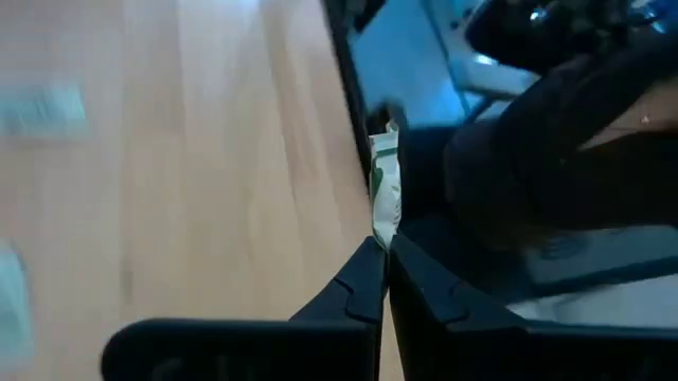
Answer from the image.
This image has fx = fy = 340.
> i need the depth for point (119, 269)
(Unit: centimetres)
23.7cm.
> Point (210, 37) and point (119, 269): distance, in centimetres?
24.8cm.
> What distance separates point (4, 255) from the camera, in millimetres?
208mm.
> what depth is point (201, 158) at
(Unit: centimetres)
30.0cm.
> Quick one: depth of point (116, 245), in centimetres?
24.1cm.
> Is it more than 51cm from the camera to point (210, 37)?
Nope.
